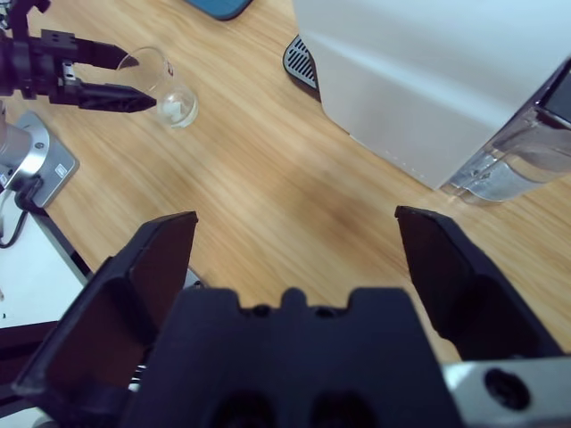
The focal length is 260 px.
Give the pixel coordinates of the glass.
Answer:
(170, 85)

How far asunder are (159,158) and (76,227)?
171 millimetres

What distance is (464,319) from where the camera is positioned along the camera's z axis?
85 millimetres

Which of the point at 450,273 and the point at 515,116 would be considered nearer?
the point at 450,273

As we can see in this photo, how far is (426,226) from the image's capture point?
102mm

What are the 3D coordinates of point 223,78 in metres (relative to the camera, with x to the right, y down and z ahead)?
(-0.105, -0.225, 0.400)

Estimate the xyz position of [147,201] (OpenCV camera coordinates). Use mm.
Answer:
(-214, -38, 390)

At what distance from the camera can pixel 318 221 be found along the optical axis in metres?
0.33

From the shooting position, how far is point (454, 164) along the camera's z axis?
0.24 meters

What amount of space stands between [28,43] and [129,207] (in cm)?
21.5

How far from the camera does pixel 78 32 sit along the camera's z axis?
0.49 m

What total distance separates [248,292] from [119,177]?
27.5cm

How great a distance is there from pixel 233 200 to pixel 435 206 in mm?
255

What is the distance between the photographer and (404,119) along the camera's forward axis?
23.9cm

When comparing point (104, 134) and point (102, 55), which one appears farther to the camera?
point (104, 134)

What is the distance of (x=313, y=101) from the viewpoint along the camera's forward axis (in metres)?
0.36

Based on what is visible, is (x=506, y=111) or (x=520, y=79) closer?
(x=520, y=79)

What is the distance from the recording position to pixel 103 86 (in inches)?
11.36
